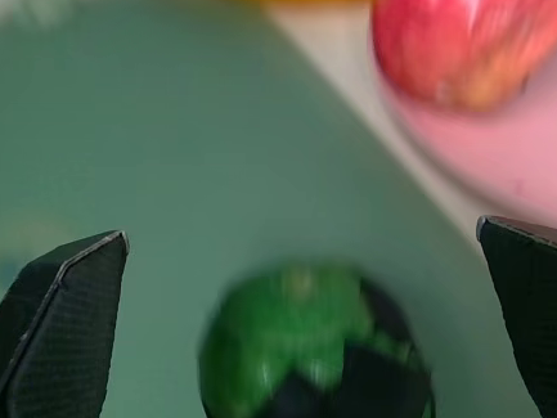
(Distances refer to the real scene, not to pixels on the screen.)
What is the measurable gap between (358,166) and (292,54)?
0.075 metres

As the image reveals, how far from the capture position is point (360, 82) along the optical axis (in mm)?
241

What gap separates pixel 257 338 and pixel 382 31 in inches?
5.96

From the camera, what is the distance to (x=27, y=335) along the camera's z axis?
61 mm

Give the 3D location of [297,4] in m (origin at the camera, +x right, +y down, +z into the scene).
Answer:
(0.010, -0.110, 0.275)

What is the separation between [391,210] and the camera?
200mm

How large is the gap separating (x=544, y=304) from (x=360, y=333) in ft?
0.149

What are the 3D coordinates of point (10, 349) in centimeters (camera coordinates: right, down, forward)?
(-3.2, 1.7, 5.9)

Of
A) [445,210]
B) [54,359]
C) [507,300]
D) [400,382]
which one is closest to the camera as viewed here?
[54,359]

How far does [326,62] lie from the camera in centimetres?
24.9

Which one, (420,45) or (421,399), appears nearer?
(421,399)

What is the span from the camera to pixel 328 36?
0.854ft

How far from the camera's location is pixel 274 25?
26.4cm

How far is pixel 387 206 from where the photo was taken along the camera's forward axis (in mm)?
201

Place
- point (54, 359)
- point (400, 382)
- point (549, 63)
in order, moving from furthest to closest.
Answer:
point (549, 63) → point (400, 382) → point (54, 359)

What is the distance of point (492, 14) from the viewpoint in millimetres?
188

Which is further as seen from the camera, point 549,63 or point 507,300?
point 549,63

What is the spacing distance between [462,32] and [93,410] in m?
0.180

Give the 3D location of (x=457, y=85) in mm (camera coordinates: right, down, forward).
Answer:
(73, -51, 212)

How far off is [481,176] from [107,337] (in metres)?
0.163

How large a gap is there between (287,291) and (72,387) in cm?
6.2

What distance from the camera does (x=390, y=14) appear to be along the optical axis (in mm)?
208

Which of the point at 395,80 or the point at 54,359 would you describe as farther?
the point at 395,80
